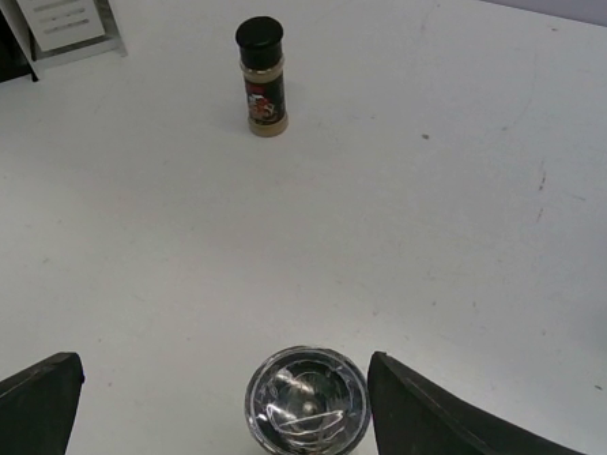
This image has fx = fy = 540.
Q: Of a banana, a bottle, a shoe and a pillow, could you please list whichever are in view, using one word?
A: Bottle
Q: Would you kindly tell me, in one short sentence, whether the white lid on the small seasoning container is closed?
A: The lid on the small seasoning container is black, not white.
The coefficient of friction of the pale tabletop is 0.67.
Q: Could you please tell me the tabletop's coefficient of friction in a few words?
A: It is 0.67
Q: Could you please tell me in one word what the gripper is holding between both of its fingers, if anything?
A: Nothing
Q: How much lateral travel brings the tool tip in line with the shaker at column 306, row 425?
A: Right: 0.036 m
